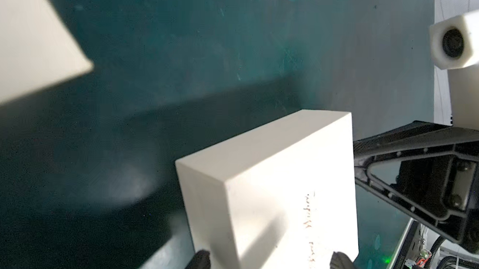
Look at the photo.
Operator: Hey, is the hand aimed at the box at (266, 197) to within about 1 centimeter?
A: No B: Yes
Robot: A: No
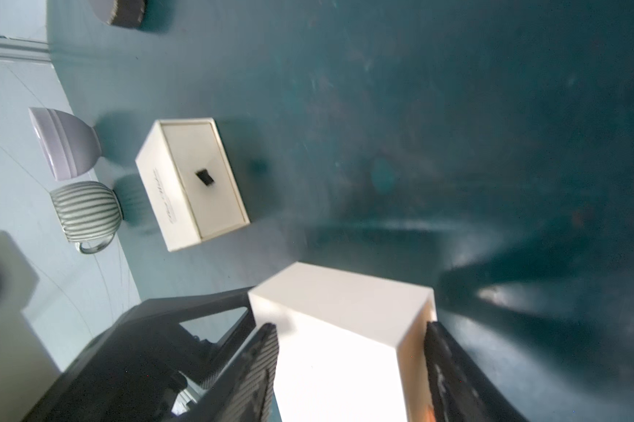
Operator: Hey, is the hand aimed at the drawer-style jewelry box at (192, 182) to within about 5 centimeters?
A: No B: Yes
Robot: A: No
